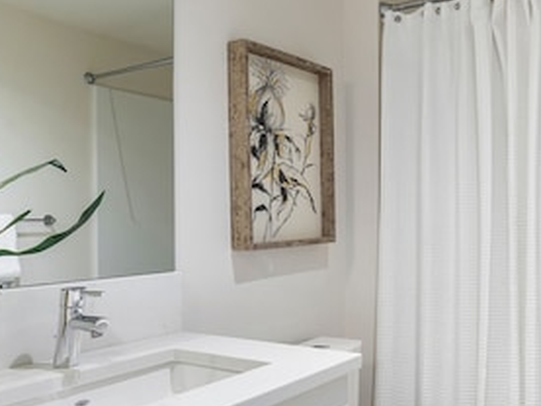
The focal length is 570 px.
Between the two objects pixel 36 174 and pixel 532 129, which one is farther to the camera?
pixel 532 129

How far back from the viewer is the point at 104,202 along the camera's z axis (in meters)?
1.48

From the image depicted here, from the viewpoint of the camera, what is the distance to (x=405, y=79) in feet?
6.92

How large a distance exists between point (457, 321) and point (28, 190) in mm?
1395

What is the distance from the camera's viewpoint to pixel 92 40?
4.91 ft

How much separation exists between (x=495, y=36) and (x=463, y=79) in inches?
7.0

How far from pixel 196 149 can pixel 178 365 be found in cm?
63

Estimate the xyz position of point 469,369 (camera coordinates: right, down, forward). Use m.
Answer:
(0.70, 0.58, 1.89)

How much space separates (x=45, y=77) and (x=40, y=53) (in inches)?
2.1

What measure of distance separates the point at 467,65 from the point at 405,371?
1141 millimetres

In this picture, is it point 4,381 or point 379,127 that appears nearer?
point 4,381

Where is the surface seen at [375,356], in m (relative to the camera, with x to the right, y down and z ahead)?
(0.42, 0.60, 2.15)

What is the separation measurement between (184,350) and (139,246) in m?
0.33

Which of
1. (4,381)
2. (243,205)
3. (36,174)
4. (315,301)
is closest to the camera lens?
(4,381)

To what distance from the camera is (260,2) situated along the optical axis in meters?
1.92

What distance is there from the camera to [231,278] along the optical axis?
1.79 m

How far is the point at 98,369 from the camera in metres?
1.25

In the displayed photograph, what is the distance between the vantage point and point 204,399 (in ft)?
3.20

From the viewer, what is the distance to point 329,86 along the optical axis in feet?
7.00

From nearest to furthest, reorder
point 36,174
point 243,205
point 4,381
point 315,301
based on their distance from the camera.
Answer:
point 4,381 < point 36,174 < point 243,205 < point 315,301

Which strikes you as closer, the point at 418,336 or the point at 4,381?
the point at 4,381

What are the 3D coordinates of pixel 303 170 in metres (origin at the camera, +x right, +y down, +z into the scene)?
(0.13, -0.11, 2.02)

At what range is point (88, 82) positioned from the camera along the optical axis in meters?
1.47
